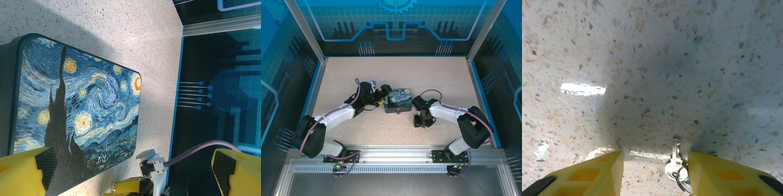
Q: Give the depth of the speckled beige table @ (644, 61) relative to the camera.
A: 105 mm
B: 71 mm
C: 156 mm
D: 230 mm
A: B
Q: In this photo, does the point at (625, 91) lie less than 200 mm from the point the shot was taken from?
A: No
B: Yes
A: B
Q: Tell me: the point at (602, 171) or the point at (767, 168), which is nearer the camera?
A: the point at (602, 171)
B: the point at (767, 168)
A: A
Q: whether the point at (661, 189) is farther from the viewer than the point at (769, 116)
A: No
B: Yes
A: B
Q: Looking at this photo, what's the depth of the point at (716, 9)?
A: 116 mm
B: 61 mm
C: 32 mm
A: B
